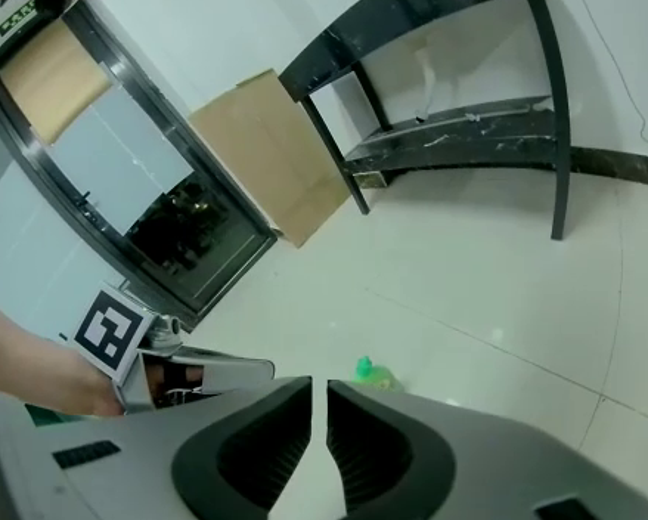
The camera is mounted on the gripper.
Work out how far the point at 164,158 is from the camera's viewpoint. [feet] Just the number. 3.9
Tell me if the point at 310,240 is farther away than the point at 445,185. yep
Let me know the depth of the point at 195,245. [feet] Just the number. 4.7
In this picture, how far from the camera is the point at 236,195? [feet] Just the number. 4.9
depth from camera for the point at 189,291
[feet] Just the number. 4.8
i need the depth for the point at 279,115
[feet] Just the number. 3.9
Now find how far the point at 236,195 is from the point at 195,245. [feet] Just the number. 1.5
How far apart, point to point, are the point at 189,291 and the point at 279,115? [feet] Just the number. 4.3
